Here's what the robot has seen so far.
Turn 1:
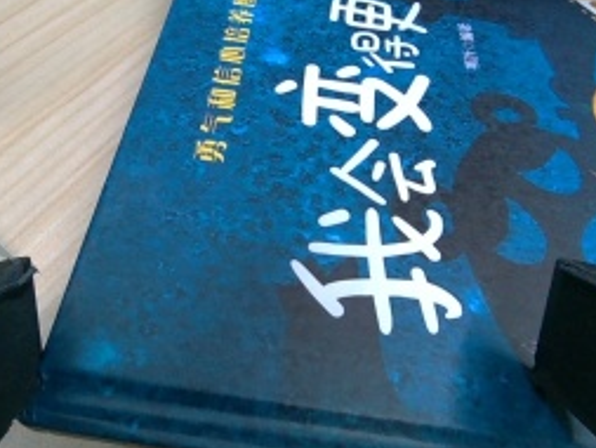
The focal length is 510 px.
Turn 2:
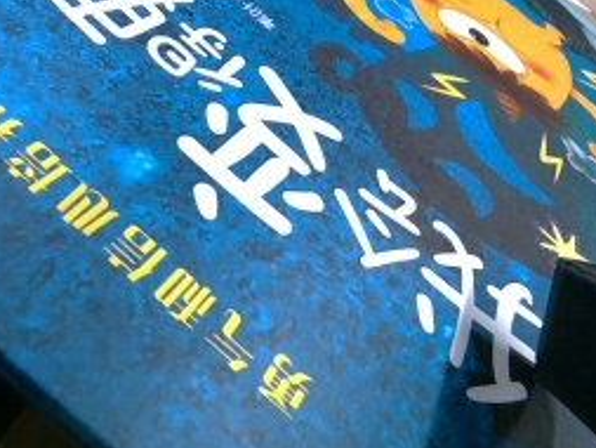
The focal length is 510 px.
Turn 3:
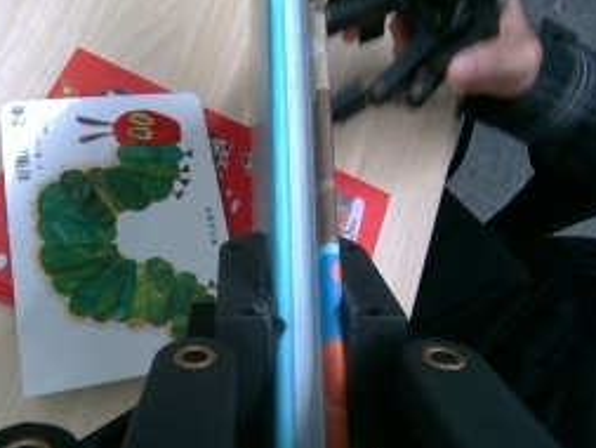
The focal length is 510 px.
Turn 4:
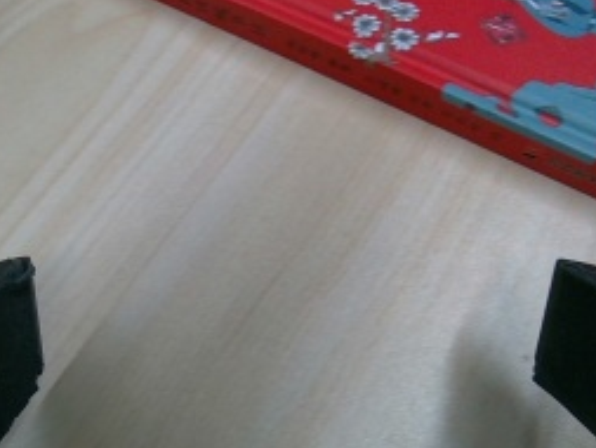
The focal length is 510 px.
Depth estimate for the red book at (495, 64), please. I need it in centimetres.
13.3 cm
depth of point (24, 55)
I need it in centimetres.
13.4 cm
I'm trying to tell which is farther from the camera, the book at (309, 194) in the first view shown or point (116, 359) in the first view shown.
The book at (309, 194) in the first view shown
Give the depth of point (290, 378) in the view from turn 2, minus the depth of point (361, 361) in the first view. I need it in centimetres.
-2.1 cm
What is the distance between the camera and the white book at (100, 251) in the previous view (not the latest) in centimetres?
29.5 cm
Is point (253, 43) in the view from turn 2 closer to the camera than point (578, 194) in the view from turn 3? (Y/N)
Y
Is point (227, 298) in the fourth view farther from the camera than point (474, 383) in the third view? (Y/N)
Y
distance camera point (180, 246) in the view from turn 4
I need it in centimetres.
11.3 cm
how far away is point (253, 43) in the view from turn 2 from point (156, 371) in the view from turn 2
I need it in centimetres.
7.0 cm
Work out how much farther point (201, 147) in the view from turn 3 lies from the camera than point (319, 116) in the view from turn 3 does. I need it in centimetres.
24.7 cm
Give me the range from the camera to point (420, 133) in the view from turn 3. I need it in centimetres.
42.8 cm
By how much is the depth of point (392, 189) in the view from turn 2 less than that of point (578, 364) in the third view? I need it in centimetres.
30.5 cm
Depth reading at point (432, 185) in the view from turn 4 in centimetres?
12.7 cm
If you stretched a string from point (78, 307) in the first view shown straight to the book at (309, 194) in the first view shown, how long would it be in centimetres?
5.0 cm
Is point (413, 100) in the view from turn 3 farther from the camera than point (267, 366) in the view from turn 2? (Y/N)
Y
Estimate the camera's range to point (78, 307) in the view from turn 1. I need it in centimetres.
8.8 cm
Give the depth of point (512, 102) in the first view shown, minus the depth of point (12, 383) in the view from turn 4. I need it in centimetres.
7.3 cm
